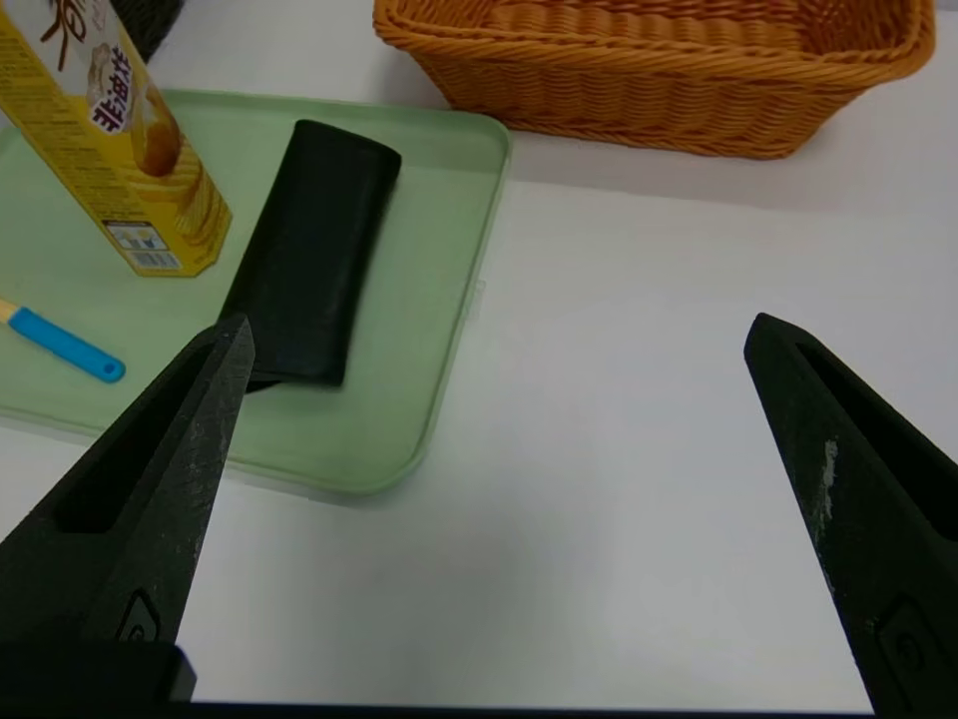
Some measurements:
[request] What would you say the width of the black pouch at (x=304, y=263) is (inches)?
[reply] 2.6 inches.
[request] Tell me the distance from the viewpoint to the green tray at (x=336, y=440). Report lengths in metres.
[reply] 0.330 metres.
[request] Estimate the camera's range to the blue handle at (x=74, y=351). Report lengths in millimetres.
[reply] 363 millimetres.
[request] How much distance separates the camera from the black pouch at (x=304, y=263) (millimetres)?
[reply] 344 millimetres.
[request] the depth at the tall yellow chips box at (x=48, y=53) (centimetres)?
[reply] 26.7 centimetres.
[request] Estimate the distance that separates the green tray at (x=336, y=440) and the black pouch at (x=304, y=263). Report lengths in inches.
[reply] 3.8 inches.
